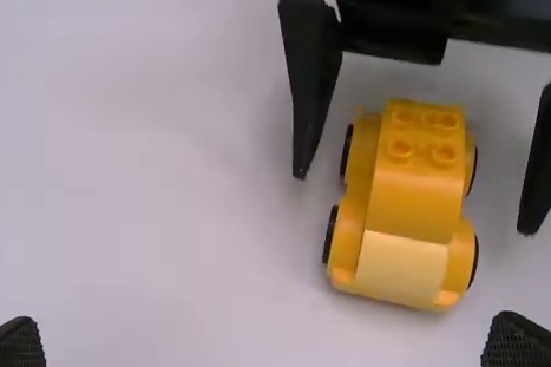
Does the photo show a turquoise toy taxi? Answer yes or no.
No
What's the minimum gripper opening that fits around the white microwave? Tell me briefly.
I can't spot any white microwave.
